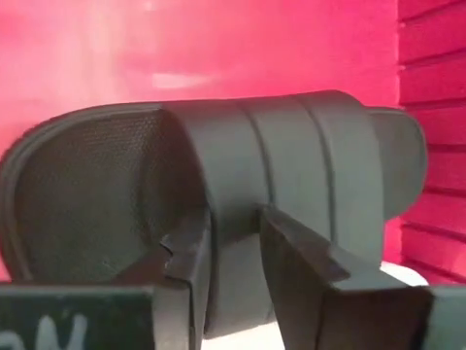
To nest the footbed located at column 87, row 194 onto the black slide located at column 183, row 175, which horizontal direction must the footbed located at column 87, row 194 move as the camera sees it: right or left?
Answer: right
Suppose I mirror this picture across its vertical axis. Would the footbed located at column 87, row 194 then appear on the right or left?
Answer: right
